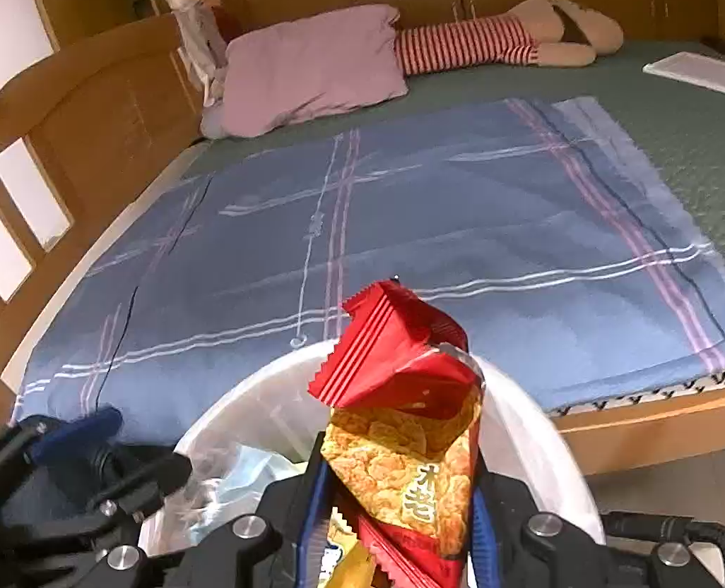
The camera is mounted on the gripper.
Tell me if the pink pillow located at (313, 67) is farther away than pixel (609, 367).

Yes

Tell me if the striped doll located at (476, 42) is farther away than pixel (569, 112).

Yes

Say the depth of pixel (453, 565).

8.8 cm

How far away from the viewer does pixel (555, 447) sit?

19.1 cm

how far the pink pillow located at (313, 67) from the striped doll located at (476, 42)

46.3 cm

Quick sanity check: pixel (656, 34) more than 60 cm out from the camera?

Yes

